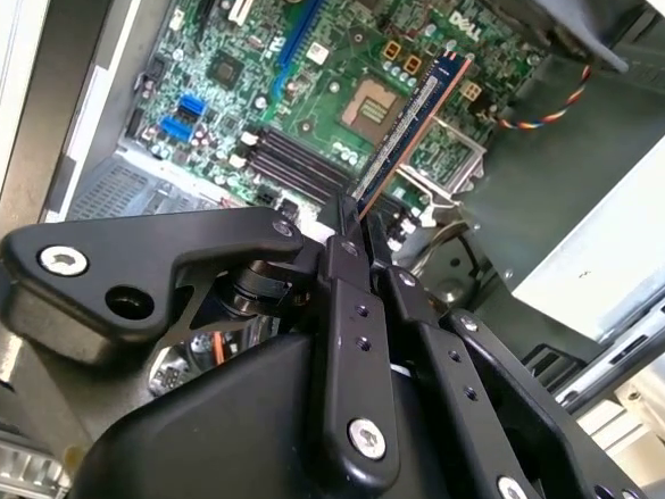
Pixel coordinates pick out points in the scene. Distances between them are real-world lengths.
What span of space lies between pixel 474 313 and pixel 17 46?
401 mm

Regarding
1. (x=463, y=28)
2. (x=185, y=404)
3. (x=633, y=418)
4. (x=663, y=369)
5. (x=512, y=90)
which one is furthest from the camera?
(x=633, y=418)

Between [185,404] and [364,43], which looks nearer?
[185,404]

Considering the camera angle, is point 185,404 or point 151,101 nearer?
point 185,404

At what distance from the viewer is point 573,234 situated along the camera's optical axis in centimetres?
24.4

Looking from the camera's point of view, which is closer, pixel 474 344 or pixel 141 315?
pixel 141 315

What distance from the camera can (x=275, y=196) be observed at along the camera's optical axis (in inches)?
14.66

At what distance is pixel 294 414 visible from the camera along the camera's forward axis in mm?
70

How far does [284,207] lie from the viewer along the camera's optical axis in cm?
36.3

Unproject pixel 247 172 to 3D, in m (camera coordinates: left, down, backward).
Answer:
(0.069, -0.063, -0.364)

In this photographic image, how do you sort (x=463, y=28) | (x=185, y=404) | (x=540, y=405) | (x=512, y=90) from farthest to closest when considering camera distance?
(x=512, y=90) > (x=463, y=28) > (x=540, y=405) > (x=185, y=404)

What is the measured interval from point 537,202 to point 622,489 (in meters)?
0.221

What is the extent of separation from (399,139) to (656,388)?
508 millimetres

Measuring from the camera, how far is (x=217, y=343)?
393mm

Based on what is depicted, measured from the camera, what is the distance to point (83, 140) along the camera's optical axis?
0.197 meters

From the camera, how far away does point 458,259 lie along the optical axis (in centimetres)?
43.0

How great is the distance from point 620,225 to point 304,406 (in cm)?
23.6

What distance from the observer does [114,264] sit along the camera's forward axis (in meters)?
0.072

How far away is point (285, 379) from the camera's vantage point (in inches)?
2.99

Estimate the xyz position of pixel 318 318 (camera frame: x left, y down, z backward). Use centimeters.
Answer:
(0.3, 1.4, -9.5)

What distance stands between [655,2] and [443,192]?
7.67 inches

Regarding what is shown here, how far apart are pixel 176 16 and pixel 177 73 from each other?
3.9cm

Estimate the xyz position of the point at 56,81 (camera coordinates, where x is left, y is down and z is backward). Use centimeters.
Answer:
(11.3, -6.9, -17.9)
